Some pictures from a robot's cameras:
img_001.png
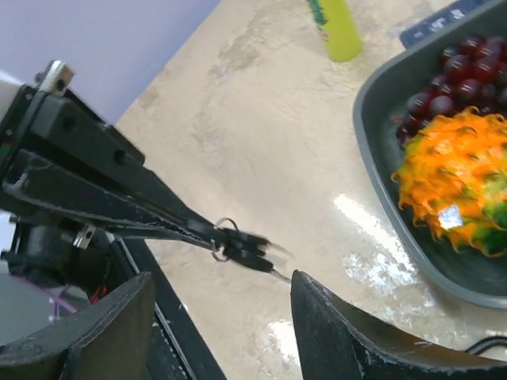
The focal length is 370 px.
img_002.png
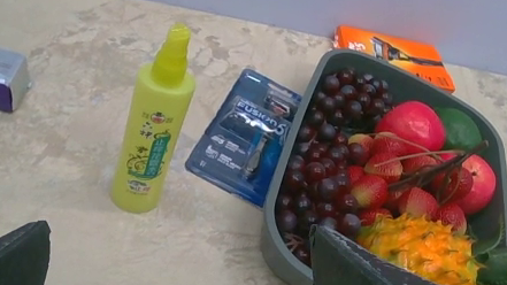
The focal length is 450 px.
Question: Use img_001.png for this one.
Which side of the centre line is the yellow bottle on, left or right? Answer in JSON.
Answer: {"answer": "right"}

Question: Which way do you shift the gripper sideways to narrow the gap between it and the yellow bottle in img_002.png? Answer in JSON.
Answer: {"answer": "left"}

